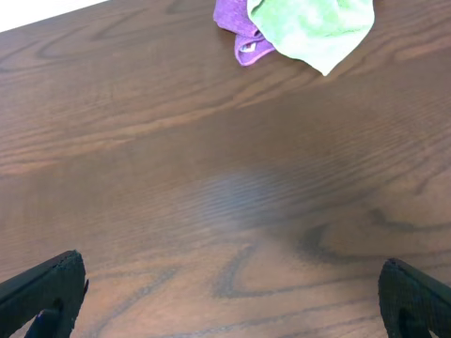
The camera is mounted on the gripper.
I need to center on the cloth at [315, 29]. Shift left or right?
right
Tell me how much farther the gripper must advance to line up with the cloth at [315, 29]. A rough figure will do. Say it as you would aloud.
thirty-nine centimetres
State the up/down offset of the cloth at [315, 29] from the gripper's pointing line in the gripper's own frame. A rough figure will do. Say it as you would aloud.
up by seven centimetres
